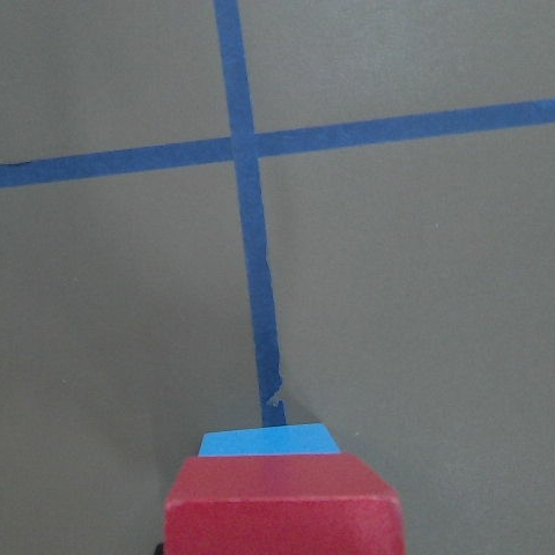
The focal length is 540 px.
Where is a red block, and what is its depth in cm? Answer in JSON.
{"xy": [283, 503], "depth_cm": 12.1}
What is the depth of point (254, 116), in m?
0.221
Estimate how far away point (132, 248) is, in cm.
22.2
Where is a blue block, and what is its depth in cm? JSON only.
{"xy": [224, 444], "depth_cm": 20.1}
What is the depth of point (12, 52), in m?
0.225
